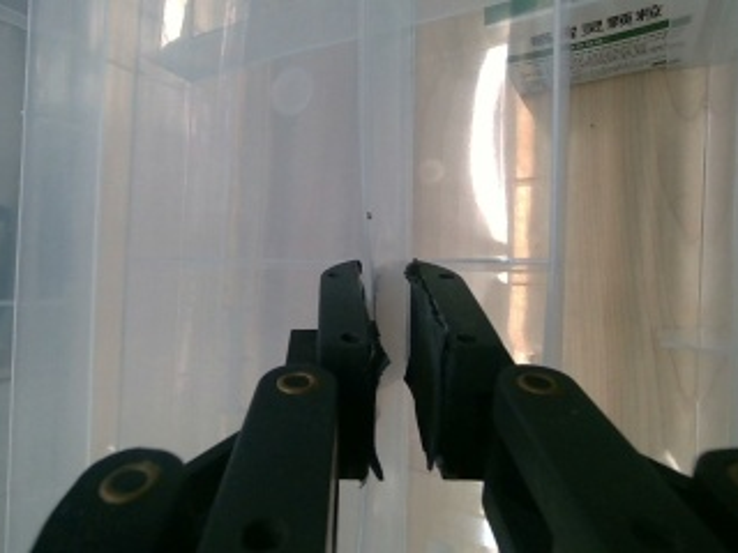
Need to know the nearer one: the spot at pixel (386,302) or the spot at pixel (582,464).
spot at pixel (582,464)

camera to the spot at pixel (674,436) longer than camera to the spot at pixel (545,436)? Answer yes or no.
Yes.

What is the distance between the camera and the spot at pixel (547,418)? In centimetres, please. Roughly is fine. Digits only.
7

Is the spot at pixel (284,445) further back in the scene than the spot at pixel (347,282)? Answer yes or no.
No.

